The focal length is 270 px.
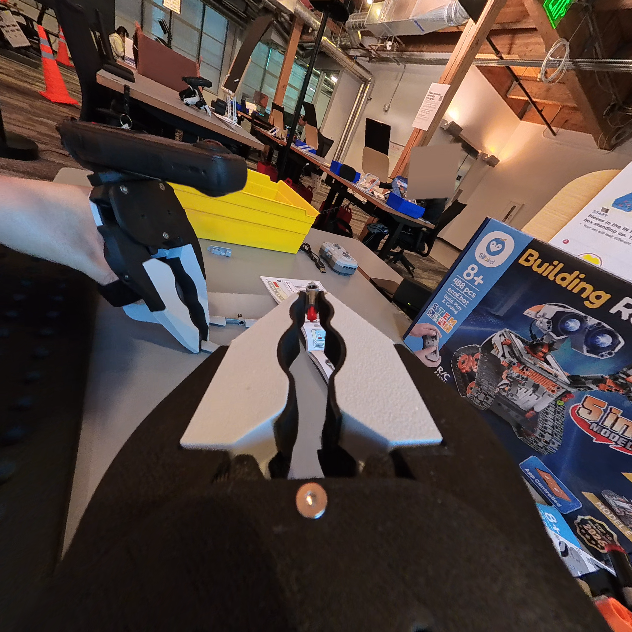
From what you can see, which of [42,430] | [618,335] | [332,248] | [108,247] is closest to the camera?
[42,430]

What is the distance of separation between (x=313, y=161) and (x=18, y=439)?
132.10 inches

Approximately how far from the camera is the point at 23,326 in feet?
0.666

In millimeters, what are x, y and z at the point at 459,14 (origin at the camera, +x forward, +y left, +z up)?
(3079, -1665, 3500)

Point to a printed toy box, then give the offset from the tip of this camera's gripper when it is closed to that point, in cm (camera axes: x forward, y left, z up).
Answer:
(530,342), offset (15.5, -25.0, -4.4)

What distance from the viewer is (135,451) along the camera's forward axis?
0.204ft

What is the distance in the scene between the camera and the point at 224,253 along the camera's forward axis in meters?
0.460

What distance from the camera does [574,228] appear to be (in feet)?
1.236

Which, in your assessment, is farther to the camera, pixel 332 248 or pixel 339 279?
pixel 332 248

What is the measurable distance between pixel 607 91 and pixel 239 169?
6.595 metres

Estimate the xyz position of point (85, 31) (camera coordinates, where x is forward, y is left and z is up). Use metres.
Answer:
(1.425, 1.238, 1.530)

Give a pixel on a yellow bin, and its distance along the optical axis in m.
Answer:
(246,212), 0.473 m

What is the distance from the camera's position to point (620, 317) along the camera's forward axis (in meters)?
0.249

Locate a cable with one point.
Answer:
[311, 254]

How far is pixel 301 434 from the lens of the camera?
0.245m

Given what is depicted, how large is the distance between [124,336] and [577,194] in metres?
0.609

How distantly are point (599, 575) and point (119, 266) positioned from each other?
0.336m

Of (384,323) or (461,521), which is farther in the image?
(384,323)

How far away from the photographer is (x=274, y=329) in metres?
0.104

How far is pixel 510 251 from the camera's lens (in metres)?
0.326
